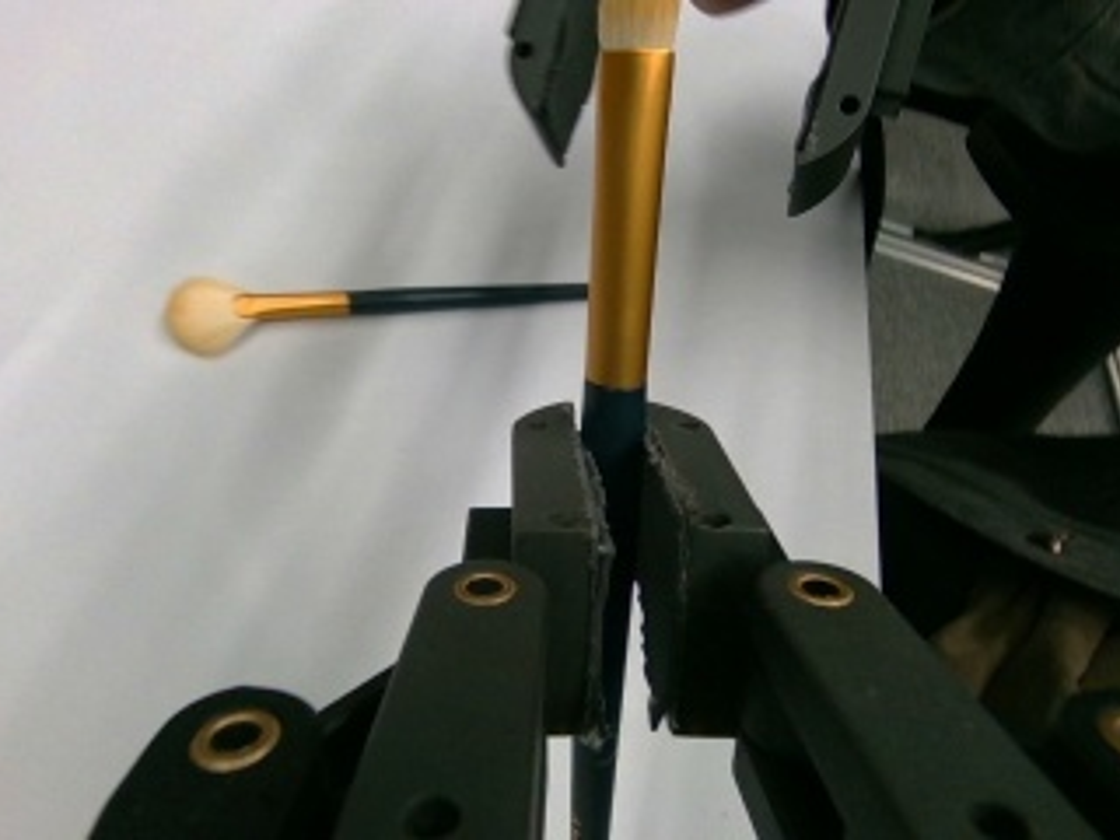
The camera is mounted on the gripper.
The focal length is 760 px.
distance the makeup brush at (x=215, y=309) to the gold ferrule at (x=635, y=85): 0.193 m
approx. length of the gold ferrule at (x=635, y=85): 0.037 m
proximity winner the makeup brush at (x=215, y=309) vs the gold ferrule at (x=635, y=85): the gold ferrule
